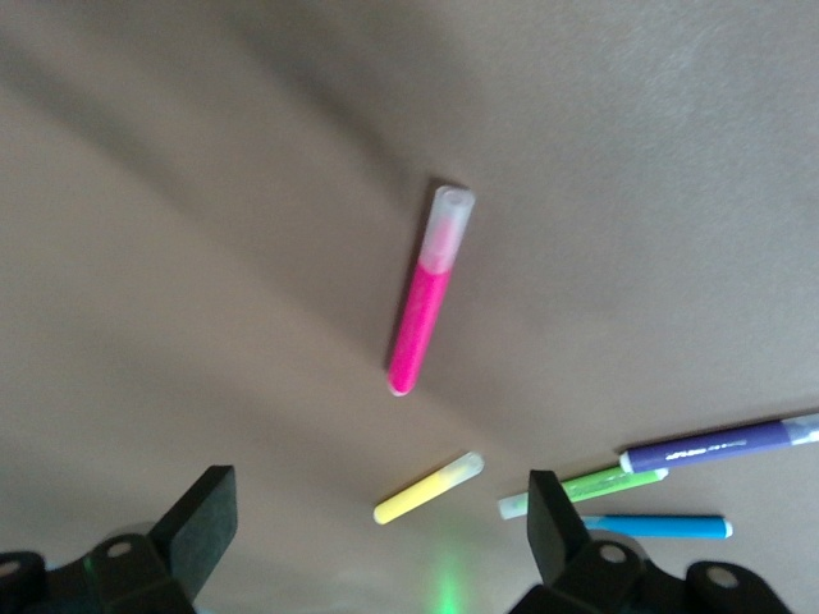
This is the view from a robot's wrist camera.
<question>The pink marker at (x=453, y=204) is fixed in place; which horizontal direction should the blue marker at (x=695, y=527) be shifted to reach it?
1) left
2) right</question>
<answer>1</answer>
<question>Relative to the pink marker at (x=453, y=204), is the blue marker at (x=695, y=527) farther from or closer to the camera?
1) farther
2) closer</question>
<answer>1</answer>
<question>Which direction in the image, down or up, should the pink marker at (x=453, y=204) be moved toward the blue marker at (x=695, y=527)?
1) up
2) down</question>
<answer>2</answer>
